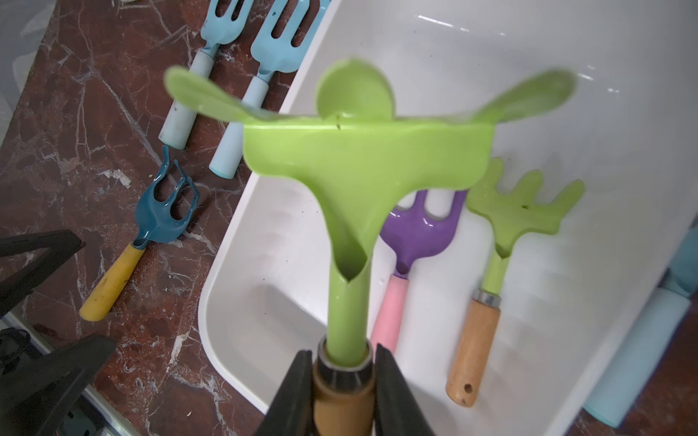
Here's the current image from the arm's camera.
Query: How much distance separates the camera from the yellow handle at (114, 284)? Use a full sentence.
Result: As far as I can tell, the yellow handle at (114, 284) is 285 mm from the camera.
Query: From the camera, how far is the spot at pixel (405, 383)? Use a full sentence.
Result: Seen from the camera, the spot at pixel (405, 383) lies at a depth of 74 mm.
Query: Please determine how far apart the yellow handle at (114, 284) and the green hand rake at (362, 166) are. Use a full sentence.
Result: Between the yellow handle at (114, 284) and the green hand rake at (362, 166), the distance is 355 mm.
Query: Range to the green hand rake at (362, 166)? Use a full sentence.
Result: Seen from the camera, the green hand rake at (362, 166) lies at a depth of 70 mm.
